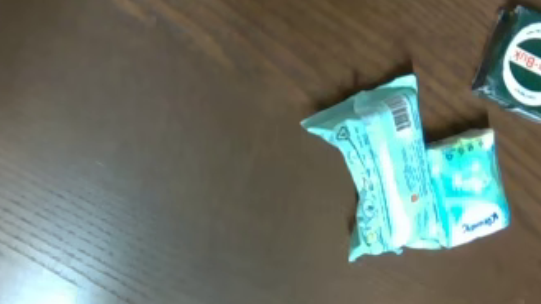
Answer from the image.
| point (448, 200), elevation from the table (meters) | 0.030 |
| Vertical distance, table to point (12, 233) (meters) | 0.000 |
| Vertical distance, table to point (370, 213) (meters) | 0.034 |
